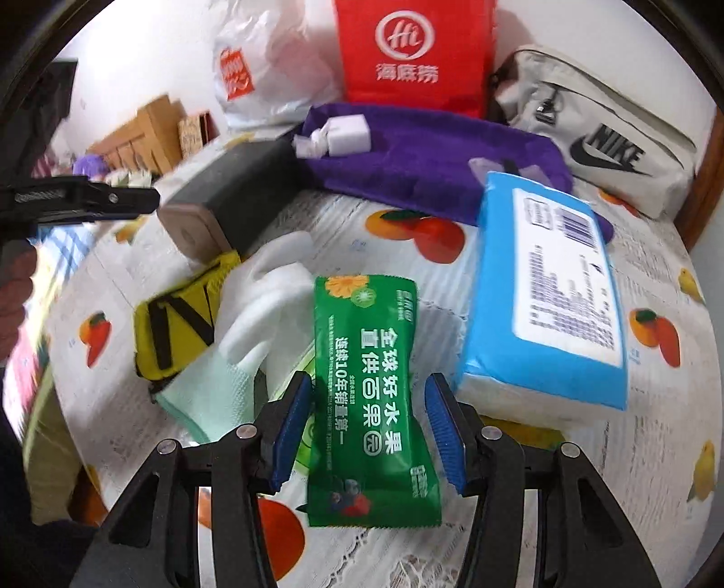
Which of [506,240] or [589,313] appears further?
[506,240]

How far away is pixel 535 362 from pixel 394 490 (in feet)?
0.25

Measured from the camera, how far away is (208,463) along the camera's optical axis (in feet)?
0.21

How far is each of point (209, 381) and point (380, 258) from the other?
144 millimetres

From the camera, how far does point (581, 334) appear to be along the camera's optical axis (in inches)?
3.86

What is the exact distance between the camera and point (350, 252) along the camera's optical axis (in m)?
0.21

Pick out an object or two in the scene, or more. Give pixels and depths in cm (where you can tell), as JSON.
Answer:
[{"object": "green snack packet", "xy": [367, 385], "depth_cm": 11.9}, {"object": "white glove", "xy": [254, 326], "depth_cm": 12.8}, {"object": "blue tissue pack", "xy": [548, 308], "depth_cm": 10.7}, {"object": "grey Nike bag", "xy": [602, 136]}]

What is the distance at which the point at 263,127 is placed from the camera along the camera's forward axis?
41.7 cm

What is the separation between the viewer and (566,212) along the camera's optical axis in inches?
5.59

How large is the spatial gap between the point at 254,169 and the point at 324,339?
163 millimetres

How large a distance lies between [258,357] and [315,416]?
40mm

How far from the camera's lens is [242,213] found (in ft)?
0.66

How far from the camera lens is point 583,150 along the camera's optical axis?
0.25 meters

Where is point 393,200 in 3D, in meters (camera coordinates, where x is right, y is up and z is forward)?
(0.023, 0.094, 0.233)

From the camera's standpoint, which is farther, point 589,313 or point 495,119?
point 495,119

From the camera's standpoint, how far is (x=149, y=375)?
0.470 ft

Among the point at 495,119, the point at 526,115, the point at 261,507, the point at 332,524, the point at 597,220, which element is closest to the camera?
the point at 332,524

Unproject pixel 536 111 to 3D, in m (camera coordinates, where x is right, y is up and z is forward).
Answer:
(0.231, 0.269, 0.258)
